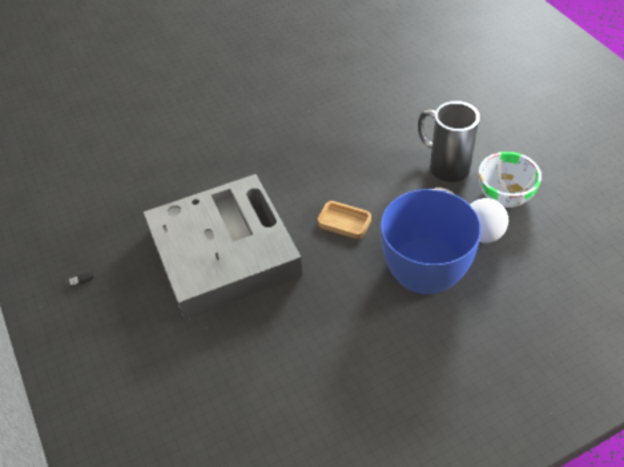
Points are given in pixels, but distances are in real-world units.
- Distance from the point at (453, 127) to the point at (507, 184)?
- about 0.129m
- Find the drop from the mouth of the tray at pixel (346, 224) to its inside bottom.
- about 0.008m
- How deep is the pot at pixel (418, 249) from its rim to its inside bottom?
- about 0.091m
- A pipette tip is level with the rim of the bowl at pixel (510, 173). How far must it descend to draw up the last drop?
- about 0.044m
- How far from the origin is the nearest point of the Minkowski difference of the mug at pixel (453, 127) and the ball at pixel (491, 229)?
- about 0.084m
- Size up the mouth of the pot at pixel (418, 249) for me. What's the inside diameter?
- about 0.136m
